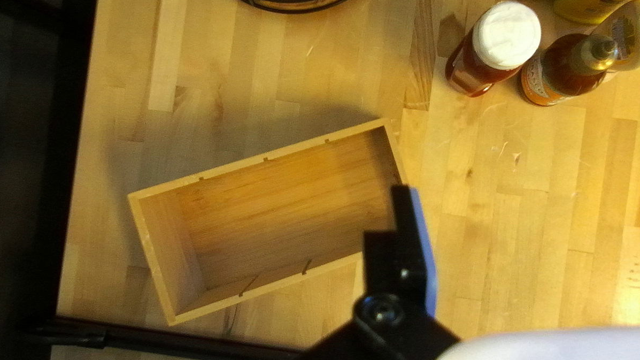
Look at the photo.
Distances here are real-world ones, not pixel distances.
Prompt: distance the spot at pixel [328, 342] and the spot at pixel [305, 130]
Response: 52.3 centimeters

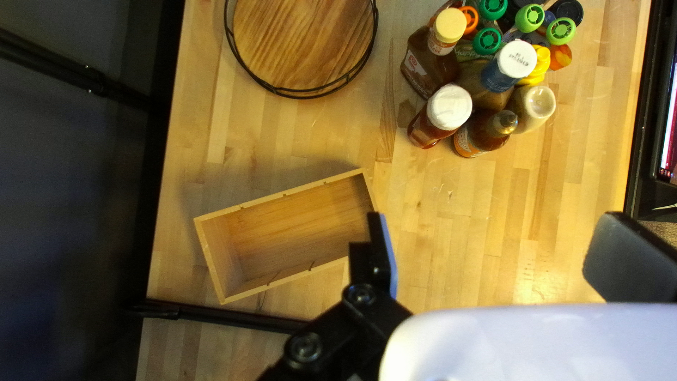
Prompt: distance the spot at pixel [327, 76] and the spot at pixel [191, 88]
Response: 23.3 centimeters

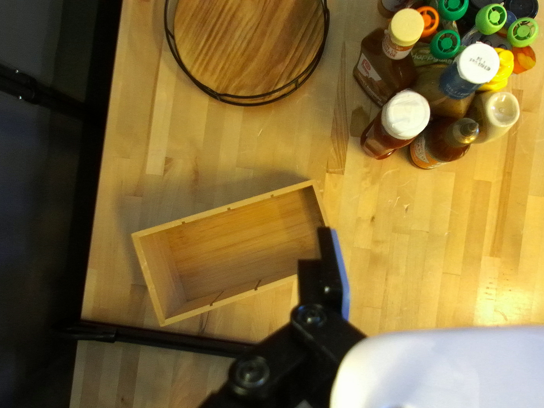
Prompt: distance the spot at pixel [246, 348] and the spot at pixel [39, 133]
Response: 52.1 centimeters

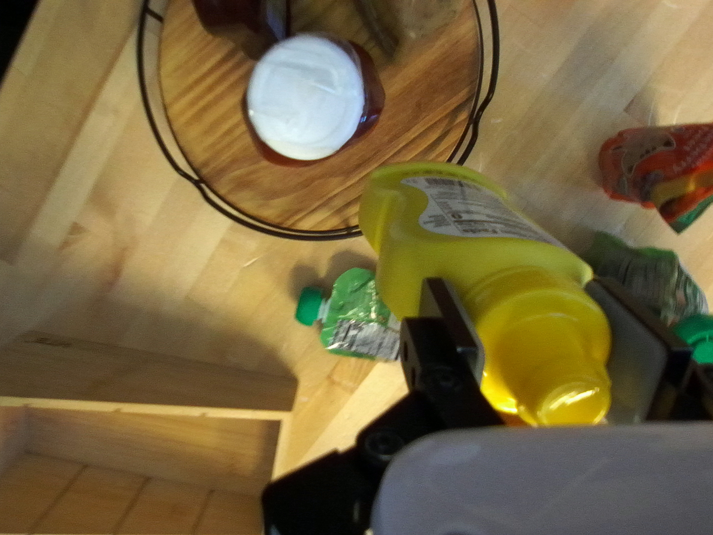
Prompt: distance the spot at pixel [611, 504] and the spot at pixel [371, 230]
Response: 17.1 centimeters

